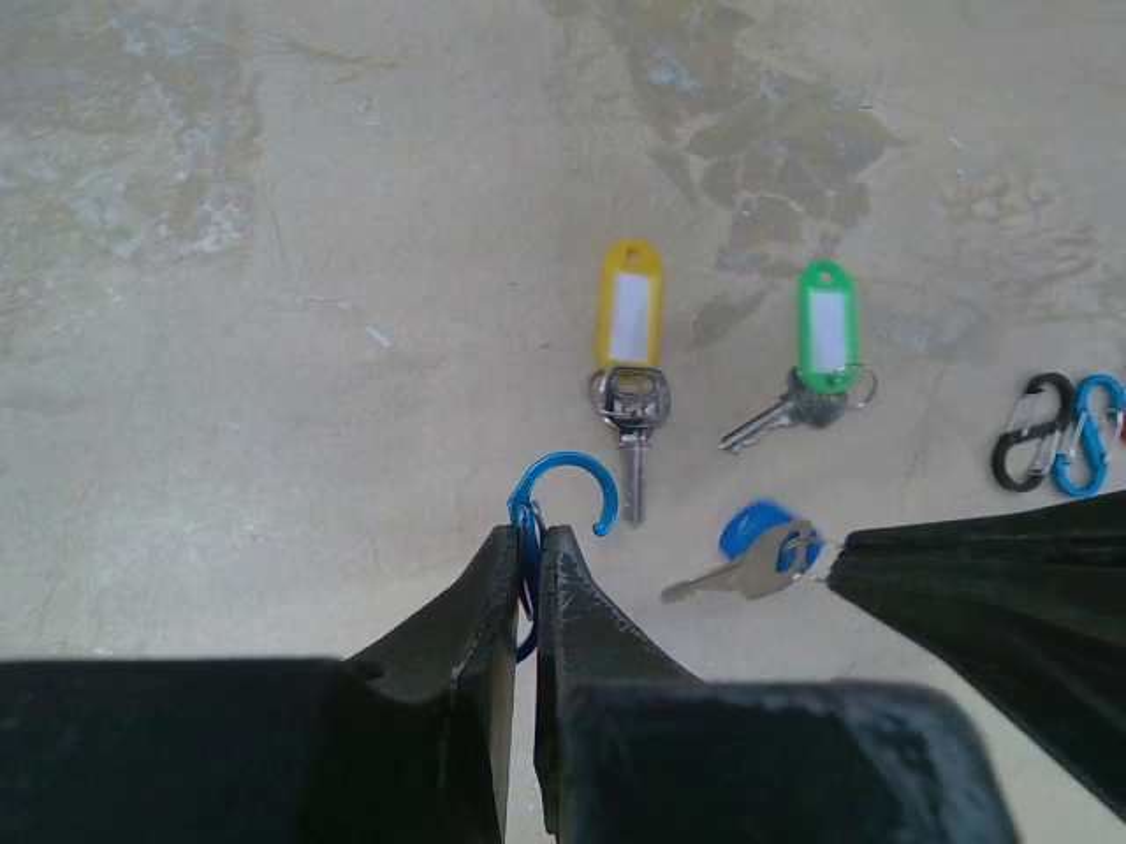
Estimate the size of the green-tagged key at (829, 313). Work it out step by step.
True span ≈ 4.8 cm
Opposite edges: (829, 262), (829, 392)
Span in pixels = 392 − 262 = 130 px
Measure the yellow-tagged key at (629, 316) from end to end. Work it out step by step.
True span ≈ 4.3 cm
Opposite edges: (626, 366), (635, 242)
Span in pixels = √((635 − 626)² + (366 − 242)²) = 124 px
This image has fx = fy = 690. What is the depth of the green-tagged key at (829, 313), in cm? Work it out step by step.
Depth = focal length × true span ÷ span in pixels = 690 × 4.8 ÷ 130 = 25.5 cm
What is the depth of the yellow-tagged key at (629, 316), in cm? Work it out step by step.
Depth = focal length × true span ÷ span in pixels = 690 × 4.3 ÷ 124 = 23.9 cm
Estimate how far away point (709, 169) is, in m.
0.244
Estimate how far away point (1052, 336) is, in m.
0.274
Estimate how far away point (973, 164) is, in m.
0.269
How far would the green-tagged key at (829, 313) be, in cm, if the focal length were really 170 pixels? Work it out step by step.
Depth = focal length × true span ÷ span in pixels = 170 × 4.8 ÷ 130 = 6.3 cm
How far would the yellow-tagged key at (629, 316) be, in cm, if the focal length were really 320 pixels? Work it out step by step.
Depth = focal length × true span ÷ span in pixels = 320 × 4.3 ÷ 124 = 11.1 cm
